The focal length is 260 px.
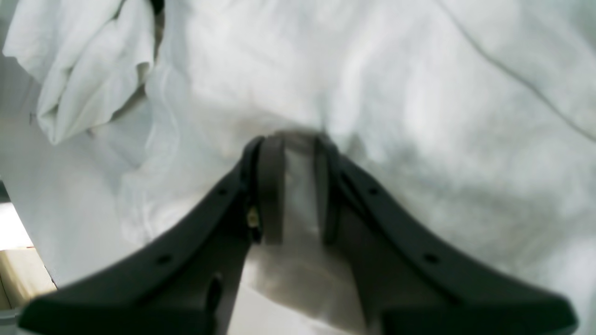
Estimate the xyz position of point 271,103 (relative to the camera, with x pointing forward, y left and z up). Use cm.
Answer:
(11.8, 1.2, 2.9)

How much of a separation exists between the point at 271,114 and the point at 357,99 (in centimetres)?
3.9

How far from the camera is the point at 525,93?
94mm

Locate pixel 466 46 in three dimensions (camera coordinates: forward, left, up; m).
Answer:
(0.098, -0.065, 0.047)

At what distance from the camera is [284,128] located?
0.385 feet

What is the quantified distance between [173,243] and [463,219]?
103 millimetres

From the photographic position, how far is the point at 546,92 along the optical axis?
0.092 metres

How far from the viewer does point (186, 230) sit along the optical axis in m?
0.067

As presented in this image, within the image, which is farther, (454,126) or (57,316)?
(454,126)

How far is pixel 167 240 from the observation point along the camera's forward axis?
6.3cm

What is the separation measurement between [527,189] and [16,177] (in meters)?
0.334

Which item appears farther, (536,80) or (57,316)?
(536,80)

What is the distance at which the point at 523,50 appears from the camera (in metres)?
0.093

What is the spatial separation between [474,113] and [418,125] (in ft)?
0.068

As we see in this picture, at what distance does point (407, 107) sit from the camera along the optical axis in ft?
0.342

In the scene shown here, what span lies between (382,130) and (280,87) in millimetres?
50

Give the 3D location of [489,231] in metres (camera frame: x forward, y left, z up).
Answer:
(0.097, -0.074, -0.024)

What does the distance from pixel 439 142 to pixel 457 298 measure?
6.9cm

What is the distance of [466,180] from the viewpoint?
0.325 feet

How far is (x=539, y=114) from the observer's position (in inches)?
3.66
